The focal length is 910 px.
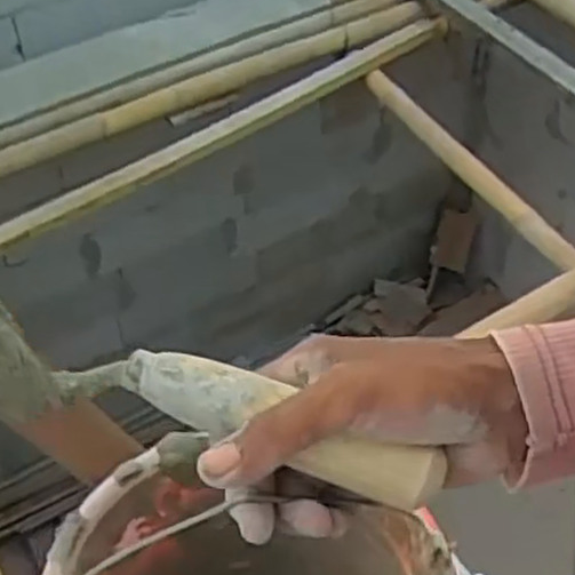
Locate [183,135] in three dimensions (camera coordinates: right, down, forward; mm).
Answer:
(-249, -360, 2224)

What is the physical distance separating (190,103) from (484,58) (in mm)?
912

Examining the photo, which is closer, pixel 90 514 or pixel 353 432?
pixel 353 432

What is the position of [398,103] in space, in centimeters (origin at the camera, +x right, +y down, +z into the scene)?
(27.6, -45.5, 233.0)

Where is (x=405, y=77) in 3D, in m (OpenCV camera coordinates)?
(0.332, -0.589, 2.646)

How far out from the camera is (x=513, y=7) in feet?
7.992

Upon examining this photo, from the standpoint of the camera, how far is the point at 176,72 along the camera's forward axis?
2.267 m

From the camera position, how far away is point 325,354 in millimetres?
394

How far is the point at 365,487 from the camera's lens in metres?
0.375

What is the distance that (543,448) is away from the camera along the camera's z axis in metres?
0.377

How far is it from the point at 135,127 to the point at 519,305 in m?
1.007

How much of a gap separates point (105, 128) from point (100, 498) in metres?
1.698

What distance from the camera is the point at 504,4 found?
8.003 feet

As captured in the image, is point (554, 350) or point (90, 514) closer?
point (554, 350)

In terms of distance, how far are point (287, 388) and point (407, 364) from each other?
59 mm

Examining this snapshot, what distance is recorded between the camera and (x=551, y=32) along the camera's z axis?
2.274 meters

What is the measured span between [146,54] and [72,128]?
0.303 meters

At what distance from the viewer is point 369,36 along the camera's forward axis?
239.4 cm

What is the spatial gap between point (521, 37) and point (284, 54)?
58.1 centimetres

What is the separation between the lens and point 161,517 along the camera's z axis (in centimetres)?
60.2
